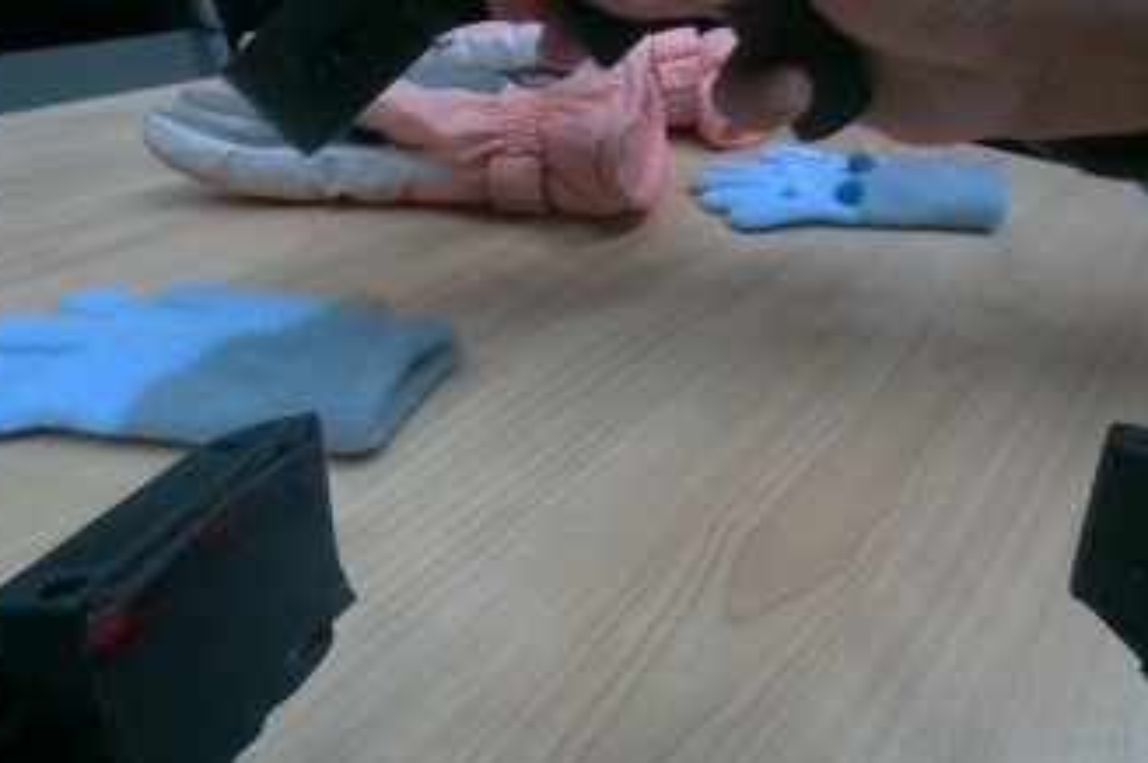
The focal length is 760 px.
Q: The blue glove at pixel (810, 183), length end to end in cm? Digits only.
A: 13.4
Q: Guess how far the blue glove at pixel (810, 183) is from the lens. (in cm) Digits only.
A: 33.6
